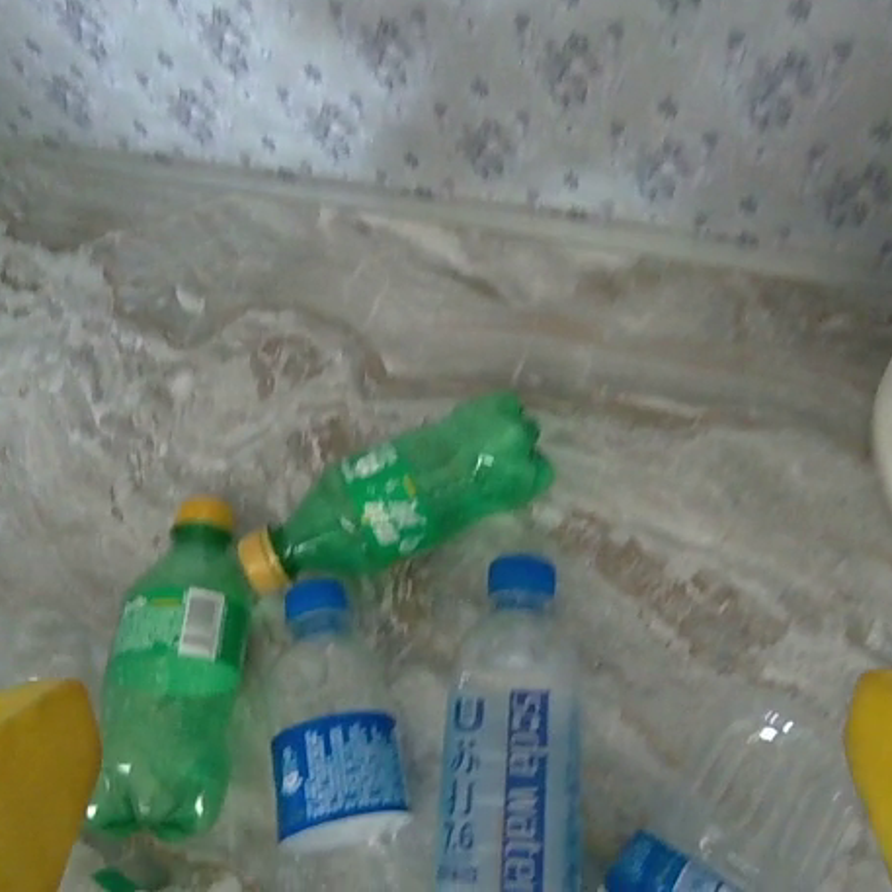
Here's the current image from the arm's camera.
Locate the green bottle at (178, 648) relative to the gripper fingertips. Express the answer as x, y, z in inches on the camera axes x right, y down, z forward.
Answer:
-5.1, 2.5, 9.6
